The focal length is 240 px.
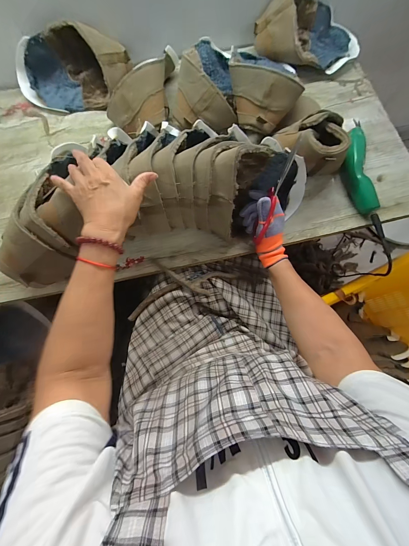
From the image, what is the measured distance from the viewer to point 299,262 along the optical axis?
0.995 meters

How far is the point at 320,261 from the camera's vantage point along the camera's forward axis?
0.998m

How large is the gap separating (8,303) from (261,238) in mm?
560

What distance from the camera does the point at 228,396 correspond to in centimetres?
24.3

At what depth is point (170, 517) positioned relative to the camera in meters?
0.166

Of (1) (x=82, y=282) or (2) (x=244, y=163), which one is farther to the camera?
(2) (x=244, y=163)

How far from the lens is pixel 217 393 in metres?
0.251

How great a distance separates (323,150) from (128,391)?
0.580 meters

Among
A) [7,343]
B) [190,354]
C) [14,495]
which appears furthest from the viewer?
[7,343]

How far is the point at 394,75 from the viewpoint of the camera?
4.474 ft

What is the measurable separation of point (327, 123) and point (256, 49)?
1.149 feet

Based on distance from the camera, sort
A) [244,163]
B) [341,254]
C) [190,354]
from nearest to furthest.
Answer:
[244,163]
[190,354]
[341,254]

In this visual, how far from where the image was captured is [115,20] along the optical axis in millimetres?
609

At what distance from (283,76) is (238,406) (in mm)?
613

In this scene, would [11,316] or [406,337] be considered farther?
[406,337]

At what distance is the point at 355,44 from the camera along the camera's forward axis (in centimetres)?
65.3

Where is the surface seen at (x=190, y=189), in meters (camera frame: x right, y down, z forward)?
(-0.023, -0.144, 0.420)

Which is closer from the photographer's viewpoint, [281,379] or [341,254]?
[281,379]

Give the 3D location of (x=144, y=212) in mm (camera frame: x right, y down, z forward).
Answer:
(-107, -107, 430)

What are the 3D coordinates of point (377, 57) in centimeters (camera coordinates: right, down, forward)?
(102.7, -127.6, 143.4)

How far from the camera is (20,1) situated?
0.549 m

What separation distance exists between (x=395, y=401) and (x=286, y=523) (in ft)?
0.566

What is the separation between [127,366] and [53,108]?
694mm
